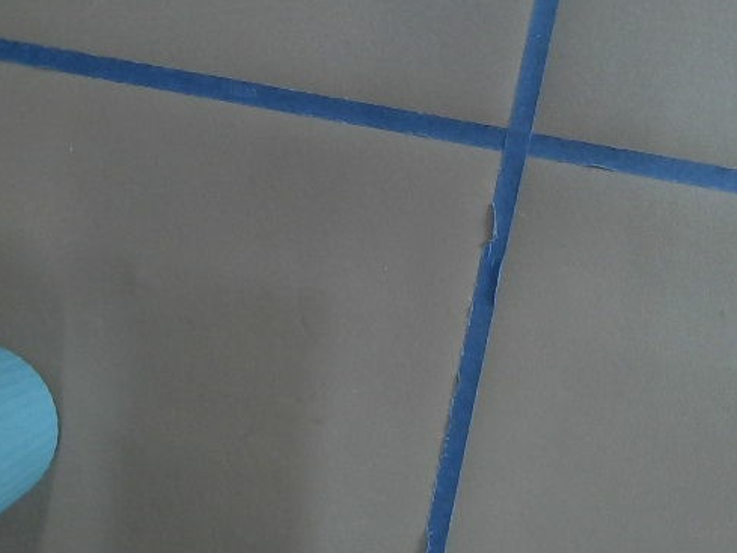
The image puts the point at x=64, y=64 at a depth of 0.31m.
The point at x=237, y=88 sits 0.31m from the camera.
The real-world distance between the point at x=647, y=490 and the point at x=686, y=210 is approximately 0.13m.
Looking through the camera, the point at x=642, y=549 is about 0.32m away.
